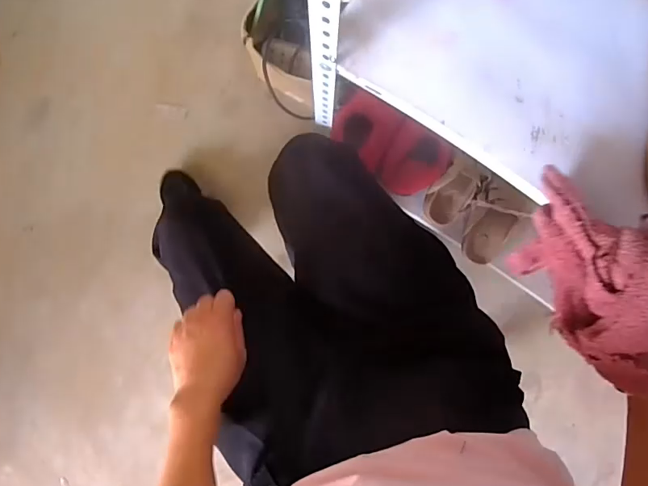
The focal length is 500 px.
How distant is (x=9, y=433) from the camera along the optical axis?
111.5cm

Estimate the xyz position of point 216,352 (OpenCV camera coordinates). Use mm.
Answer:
(-108, 107, 479)

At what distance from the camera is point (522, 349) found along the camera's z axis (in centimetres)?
111.1

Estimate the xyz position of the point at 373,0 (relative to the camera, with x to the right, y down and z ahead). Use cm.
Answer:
(4.5, -23.0, 42.8)

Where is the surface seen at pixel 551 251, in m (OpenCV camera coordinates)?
(0.188, 0.002, 0.384)

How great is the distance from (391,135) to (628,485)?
665 mm

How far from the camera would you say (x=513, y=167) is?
1.414ft

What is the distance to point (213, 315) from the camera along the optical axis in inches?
20.16

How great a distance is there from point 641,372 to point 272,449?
36.9 centimetres

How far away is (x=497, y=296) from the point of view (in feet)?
3.596

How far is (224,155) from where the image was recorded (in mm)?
1112

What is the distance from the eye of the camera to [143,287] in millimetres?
1137

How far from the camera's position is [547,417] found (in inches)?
44.25

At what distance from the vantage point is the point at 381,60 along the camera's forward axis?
16.93 inches
